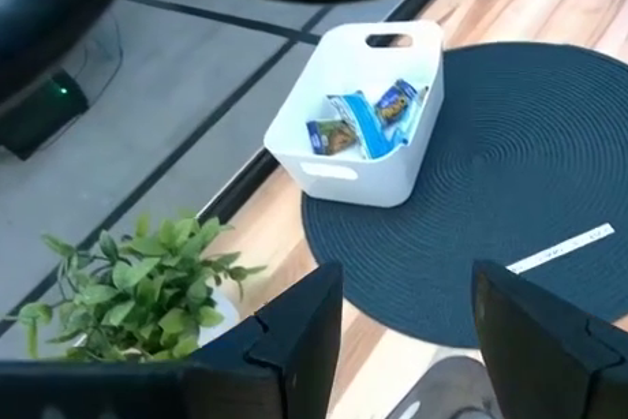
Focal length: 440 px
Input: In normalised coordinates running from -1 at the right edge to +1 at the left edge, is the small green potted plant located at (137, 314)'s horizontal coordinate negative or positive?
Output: positive
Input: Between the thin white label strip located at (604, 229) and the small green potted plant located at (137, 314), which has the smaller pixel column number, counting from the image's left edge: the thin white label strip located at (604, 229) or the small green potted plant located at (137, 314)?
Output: the small green potted plant
